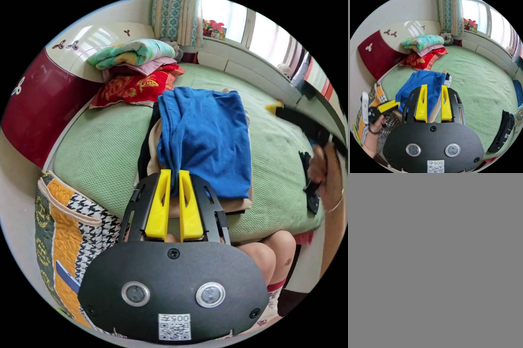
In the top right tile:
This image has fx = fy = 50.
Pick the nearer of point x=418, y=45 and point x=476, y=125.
point x=476, y=125

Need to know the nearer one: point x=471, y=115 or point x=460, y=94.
point x=471, y=115

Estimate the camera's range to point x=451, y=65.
around 591 mm

